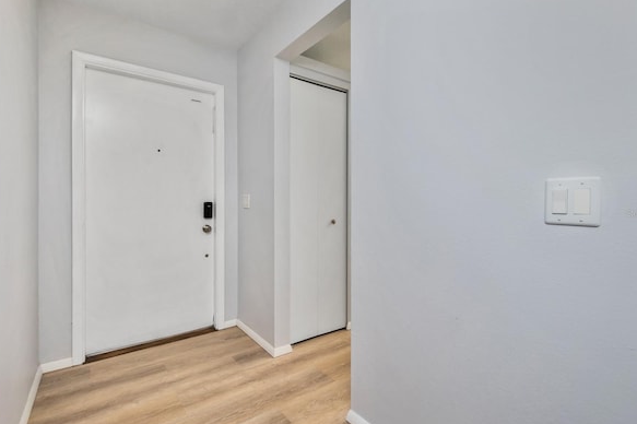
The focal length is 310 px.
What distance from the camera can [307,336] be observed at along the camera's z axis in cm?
250

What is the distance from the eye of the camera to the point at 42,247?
2.00m

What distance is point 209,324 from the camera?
8.75 feet

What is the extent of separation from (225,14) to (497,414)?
266 centimetres

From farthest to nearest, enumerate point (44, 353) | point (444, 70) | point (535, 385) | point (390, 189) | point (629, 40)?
point (44, 353) → point (390, 189) → point (444, 70) → point (535, 385) → point (629, 40)

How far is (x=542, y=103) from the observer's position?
35.2 inches

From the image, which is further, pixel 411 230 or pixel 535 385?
pixel 411 230

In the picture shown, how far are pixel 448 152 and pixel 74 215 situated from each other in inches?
91.2

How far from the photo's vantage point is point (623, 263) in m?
0.77

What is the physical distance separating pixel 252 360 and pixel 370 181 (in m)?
1.55

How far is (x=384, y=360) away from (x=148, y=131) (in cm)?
223

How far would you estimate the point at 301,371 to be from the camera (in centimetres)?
204

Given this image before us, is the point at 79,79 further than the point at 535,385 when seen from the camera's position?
Yes

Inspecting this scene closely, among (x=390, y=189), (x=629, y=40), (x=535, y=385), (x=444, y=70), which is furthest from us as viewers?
(x=390, y=189)

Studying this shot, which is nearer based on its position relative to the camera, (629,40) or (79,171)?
(629,40)

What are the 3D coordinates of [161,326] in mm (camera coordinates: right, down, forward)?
(-1245, 903, 2450)

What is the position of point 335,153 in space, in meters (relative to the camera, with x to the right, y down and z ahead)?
(0.15, -0.49, 2.62)

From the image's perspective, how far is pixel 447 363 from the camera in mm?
1158

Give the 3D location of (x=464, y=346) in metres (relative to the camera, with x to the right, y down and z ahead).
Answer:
(0.52, 0.48, 1.10)

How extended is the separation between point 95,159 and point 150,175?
1.15ft

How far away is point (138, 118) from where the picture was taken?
7.56 feet

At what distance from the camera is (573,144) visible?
2.77 ft

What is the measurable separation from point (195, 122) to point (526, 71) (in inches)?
90.7
